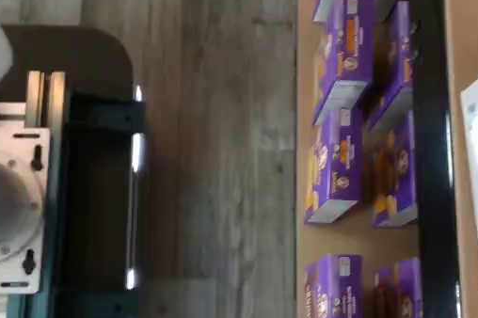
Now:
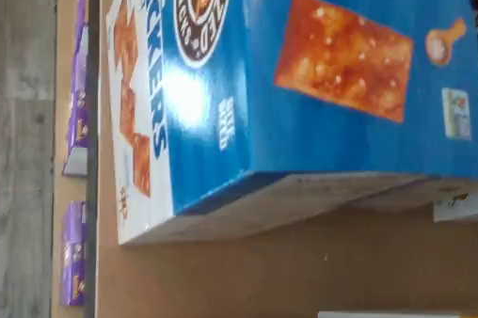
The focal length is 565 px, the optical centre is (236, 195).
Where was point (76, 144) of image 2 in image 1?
[333, 197]
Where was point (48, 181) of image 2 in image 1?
[289, 229]
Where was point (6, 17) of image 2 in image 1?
[249, 75]
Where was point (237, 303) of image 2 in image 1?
out of view
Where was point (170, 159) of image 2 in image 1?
out of view
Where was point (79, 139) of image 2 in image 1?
[335, 192]
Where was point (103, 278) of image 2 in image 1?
out of view
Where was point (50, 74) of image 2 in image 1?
[288, 126]
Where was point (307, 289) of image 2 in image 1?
out of view
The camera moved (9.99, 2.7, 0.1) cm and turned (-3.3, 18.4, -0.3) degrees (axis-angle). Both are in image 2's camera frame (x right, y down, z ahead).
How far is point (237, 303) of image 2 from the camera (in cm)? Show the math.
In image 1: out of view, so can't triangulate
Depth by eye ≈ 34.4 cm
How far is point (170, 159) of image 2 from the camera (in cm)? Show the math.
In image 1: out of view, so can't triangulate
Depth by eye ≈ 20.6 cm
